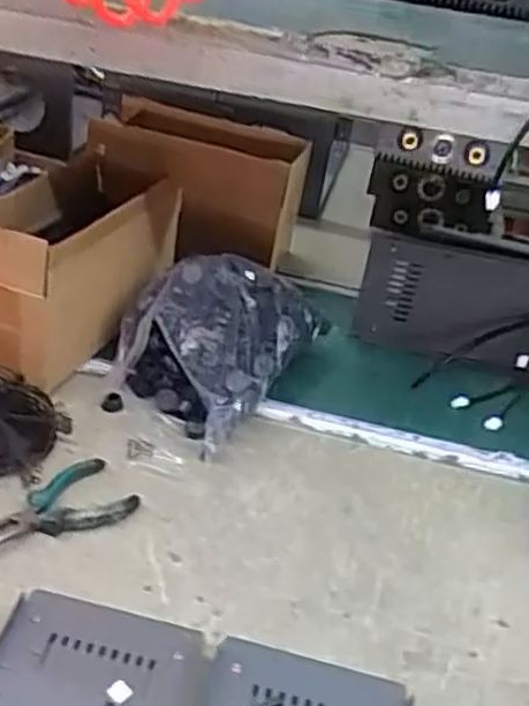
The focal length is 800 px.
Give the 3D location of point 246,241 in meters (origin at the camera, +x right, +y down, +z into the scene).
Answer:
(-0.029, -0.173, 1.244)

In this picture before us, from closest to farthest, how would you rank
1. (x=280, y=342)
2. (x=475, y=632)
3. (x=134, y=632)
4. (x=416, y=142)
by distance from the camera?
(x=134, y=632), (x=475, y=632), (x=280, y=342), (x=416, y=142)

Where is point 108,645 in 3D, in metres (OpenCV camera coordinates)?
(-0.124, 0.233, 0.634)

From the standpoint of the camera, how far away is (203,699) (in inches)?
23.64

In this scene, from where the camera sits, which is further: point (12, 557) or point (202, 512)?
point (202, 512)

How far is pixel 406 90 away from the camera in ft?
2.54

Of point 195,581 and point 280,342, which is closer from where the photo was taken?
point 195,581

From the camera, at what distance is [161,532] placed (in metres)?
0.76

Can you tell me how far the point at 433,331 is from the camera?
1.12 meters

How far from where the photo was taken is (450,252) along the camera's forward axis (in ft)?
3.46

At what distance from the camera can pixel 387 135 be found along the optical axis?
1.32m

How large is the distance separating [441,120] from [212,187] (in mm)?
518

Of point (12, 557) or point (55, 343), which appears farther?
point (55, 343)

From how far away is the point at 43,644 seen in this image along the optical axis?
0.62m

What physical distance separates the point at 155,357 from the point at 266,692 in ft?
1.48

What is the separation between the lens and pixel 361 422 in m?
0.95

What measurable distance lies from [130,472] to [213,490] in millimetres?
88

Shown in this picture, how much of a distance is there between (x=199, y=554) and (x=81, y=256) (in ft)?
1.09

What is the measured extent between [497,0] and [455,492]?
0.77 meters

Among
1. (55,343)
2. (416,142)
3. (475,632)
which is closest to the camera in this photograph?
(475,632)

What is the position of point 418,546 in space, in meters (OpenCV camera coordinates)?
(0.150, 0.188, 0.792)

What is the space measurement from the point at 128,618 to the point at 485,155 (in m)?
0.91

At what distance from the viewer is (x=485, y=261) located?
1.05 meters
